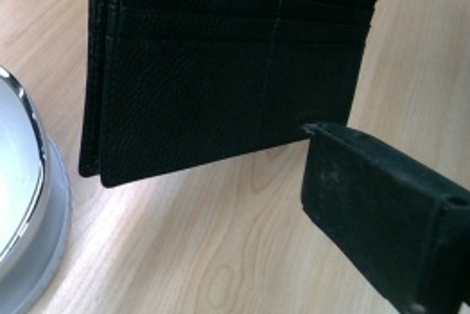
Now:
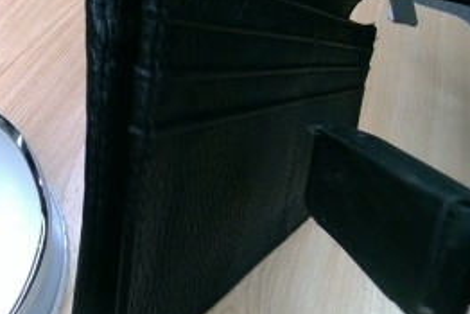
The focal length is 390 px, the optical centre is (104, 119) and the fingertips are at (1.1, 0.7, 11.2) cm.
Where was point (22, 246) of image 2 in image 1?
[21, 193]
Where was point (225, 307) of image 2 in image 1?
[220, 263]
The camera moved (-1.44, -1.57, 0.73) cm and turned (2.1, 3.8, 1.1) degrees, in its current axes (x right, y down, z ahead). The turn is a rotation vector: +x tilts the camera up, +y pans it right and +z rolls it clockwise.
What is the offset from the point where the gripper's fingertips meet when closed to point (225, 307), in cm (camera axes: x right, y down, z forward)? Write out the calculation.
Match in image 1: (220, 263)
Lens distortion: small
Without the rotation = (220, 263) rotated by (-2.1, -3.8, -1.1) degrees = (197, 275)
Shift in y = 275 - 307 = -32 px
Pixels from centre = 275 - 119 = 156 px
Depth = (focal length × move down - pixels from centre × move ahead) / shift = (390 × (-1.57) - 156 × 0.73) / (-32) = (-612.3 - 113.88) / (-32) = -726.18 / (-32) = 22.7 cm
Right of the camera ≈ 7.1 cm
Down from the camera ≈ 11.1 cm
From the fingertips = (right, down, depth) - fingertips = (7.1, 11.1, 22.7) - (1.1, 0.7, 11.2) = (6.0, 10.4, 11.5) cm
Between the fingers? no
